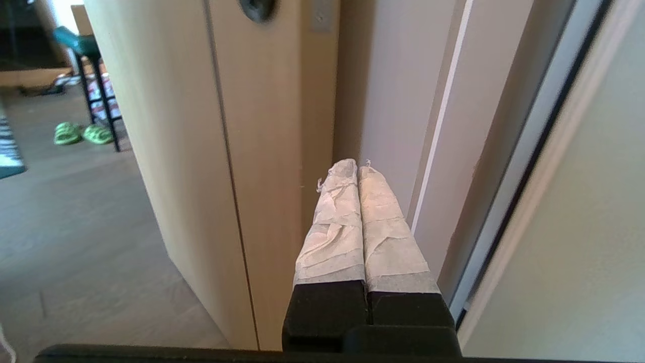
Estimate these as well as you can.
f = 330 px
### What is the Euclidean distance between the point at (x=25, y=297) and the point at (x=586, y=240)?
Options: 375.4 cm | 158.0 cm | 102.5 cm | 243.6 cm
158.0 cm

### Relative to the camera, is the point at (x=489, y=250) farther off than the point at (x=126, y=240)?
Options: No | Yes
No

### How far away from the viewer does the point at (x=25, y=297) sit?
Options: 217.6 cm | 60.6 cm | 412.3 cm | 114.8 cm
114.8 cm

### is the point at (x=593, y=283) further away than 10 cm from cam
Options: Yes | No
Yes

